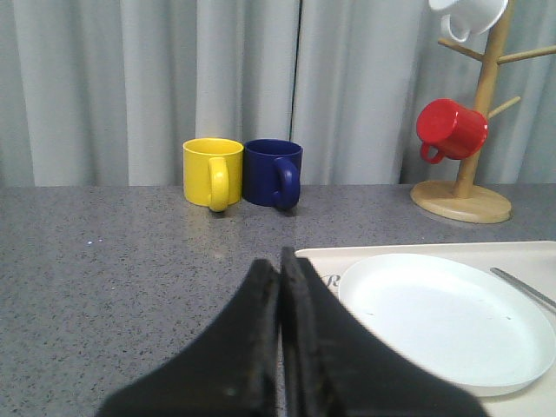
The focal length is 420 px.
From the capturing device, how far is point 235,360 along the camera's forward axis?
0.225 feet

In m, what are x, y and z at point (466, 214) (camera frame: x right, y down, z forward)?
(0.271, 0.036, 0.616)

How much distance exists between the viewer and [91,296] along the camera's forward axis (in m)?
0.408

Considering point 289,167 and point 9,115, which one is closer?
point 289,167

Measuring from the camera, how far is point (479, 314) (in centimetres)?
41.3

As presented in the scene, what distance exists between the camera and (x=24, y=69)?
23.08 inches

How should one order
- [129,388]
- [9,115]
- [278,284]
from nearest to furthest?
[129,388], [278,284], [9,115]

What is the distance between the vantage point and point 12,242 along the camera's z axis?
498mm

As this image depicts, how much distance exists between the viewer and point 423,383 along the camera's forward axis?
0.062m

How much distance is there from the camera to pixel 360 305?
0.416 metres

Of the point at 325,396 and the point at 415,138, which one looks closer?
the point at 325,396

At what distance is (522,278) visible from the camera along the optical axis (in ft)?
1.568

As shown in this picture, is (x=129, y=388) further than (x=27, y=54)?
No

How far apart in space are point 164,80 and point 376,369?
0.625 metres

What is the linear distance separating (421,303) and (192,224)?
0.299m

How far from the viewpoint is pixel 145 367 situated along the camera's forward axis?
32.9 centimetres

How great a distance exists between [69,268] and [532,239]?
0.571m

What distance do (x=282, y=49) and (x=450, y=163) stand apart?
1.193 ft

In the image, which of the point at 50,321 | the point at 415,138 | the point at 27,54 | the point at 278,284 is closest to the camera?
the point at 278,284

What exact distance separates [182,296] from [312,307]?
13.82 inches

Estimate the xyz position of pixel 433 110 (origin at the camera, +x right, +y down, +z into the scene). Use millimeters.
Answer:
(213, -108, 591)

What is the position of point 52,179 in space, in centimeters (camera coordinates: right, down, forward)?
(-34.6, -1.5, 65.7)

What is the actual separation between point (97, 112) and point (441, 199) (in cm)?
54.6
